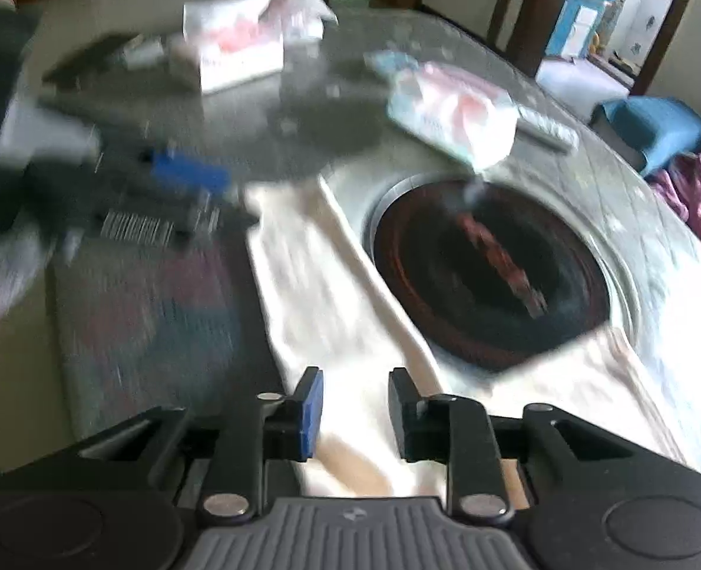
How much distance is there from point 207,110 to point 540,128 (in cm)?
41.4

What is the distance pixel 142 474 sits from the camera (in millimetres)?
64

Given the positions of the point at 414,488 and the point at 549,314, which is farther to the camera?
the point at 549,314

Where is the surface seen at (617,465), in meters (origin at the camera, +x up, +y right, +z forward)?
(-0.032, 0.046, 0.061)

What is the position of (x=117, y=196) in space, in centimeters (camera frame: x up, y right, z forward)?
(3.9, -10.6, 17.5)

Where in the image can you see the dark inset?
(490, 270)

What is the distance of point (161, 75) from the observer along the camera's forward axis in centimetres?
47.6

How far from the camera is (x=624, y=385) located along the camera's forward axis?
0.968ft

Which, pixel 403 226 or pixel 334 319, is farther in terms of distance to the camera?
pixel 403 226

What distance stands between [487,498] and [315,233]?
0.304 meters

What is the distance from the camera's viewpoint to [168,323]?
279 millimetres

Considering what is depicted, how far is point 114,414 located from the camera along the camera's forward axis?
23.3cm

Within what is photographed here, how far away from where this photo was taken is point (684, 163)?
3.727ft

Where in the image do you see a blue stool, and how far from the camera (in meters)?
(655, 129), 1.005 meters

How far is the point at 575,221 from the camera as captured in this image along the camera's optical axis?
42.5cm

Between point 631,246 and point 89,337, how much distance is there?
1.723 feet

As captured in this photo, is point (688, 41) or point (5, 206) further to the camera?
point (688, 41)

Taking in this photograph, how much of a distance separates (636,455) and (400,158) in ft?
1.321

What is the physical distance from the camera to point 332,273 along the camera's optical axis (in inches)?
12.90
